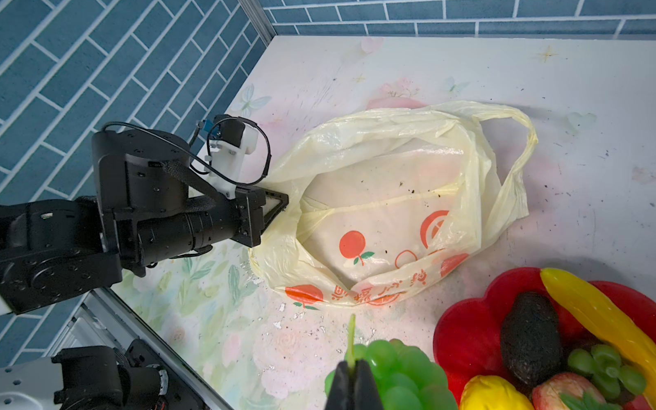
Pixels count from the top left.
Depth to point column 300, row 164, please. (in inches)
I'd say 15.0 in.
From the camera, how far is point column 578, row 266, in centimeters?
30.9 cm or so.
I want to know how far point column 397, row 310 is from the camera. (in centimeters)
36.9 cm.
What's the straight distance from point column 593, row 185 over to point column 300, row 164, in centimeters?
I'd say 38.6 cm.
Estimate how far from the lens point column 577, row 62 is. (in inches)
16.4 in.
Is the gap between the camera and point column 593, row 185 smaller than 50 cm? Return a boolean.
true
